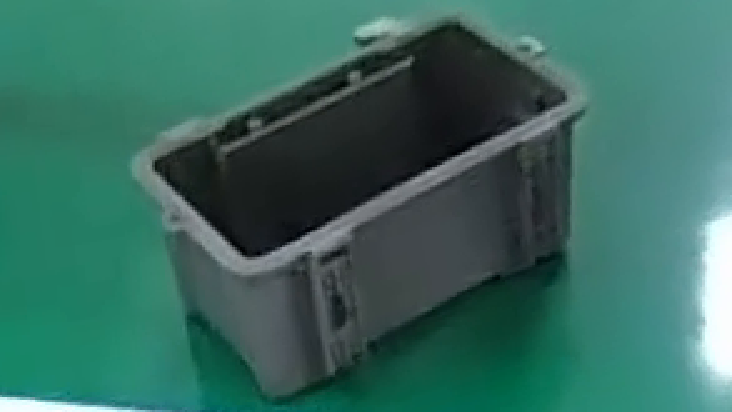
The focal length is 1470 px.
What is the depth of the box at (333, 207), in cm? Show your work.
Edges: (175, 280), (588, 100)
Physical span ≈ 19.3 cm
Span in pixels = √((588 − 175)² + (280 − 100)²) = 451 px
Distance = focal length × physical span / span in pixels = 1470 × 19.3 / 451 = 62.9 cm
